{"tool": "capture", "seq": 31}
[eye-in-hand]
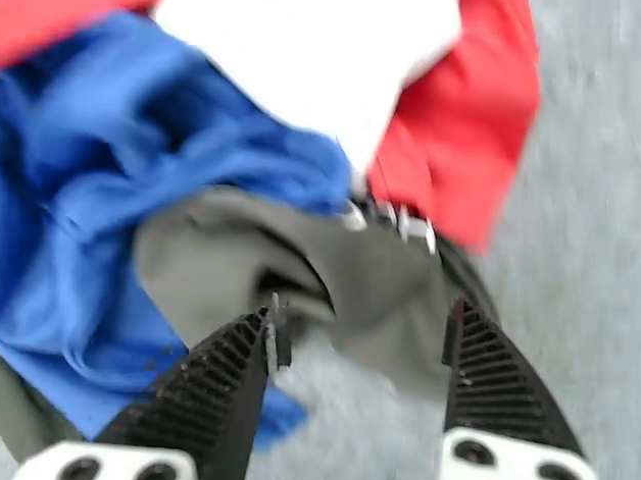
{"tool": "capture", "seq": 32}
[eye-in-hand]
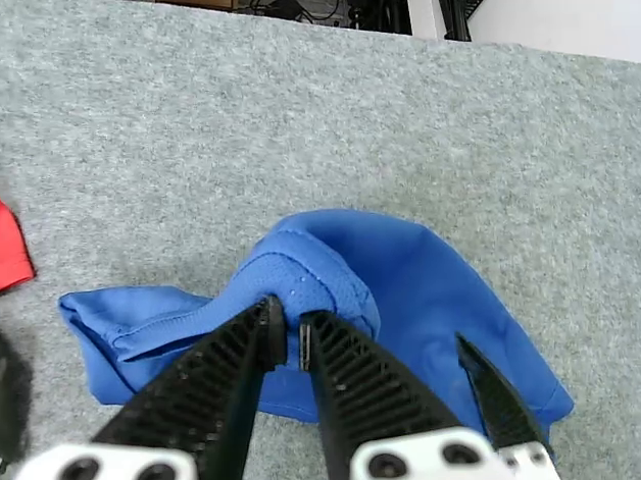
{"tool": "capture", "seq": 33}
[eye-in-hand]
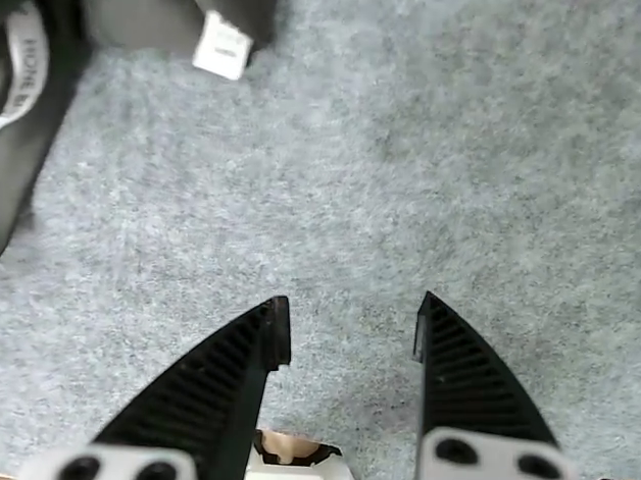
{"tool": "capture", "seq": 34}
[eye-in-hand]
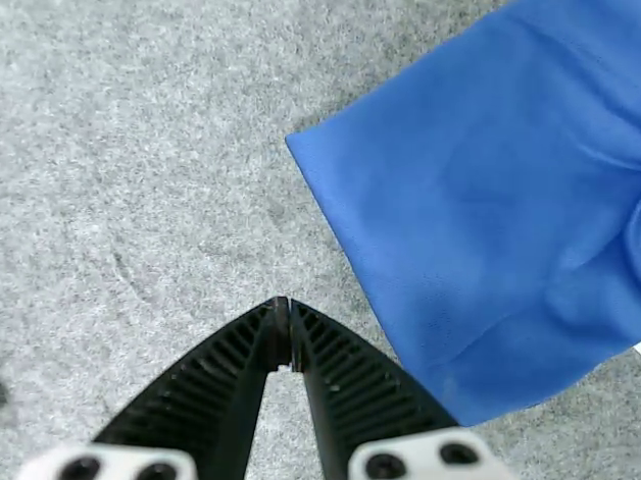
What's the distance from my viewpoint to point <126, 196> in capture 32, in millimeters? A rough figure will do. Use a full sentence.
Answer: In camera coordinates, point <126, 196> in capture 32 has a depth of 325 mm.
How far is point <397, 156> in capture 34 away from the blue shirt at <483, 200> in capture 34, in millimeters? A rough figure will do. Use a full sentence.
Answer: In the real scene, point <397, 156> in capture 34 and the blue shirt at <483, 200> in capture 34 are separated by 42 mm, point to point.
